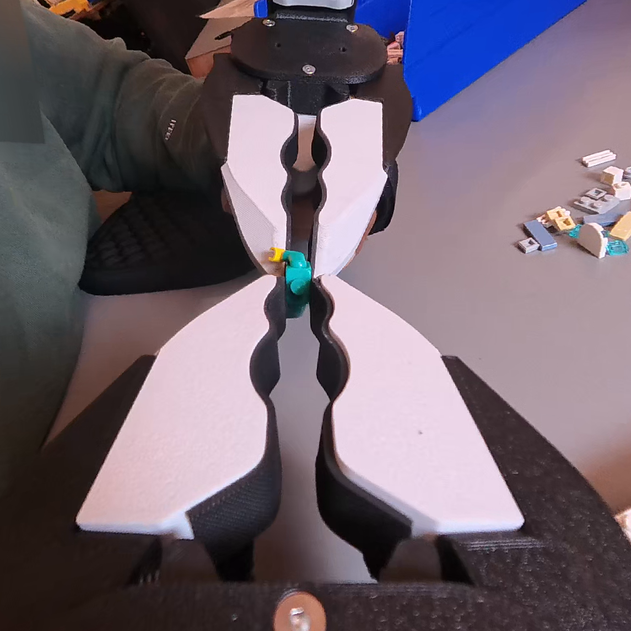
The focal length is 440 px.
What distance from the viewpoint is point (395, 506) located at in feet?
0.218

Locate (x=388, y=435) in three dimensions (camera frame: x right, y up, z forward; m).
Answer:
(0.013, -0.021, 0.077)

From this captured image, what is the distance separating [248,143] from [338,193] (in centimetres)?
4.4

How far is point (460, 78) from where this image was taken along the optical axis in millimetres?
396

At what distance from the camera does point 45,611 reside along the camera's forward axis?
5.3 centimetres

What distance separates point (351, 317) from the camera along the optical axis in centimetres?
10.8

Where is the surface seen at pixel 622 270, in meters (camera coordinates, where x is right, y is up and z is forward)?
(0.151, 0.022, 0.224)

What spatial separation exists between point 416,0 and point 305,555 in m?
0.354

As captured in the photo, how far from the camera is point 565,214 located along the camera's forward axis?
0.845 feet

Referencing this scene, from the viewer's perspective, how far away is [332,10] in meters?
0.216

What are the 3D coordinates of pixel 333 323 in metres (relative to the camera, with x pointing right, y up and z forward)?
(0.004, -0.002, 0.106)

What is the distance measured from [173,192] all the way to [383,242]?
0.698 ft

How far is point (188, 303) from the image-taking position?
30.5 centimetres

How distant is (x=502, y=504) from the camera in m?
0.067

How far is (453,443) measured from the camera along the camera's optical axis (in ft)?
0.251
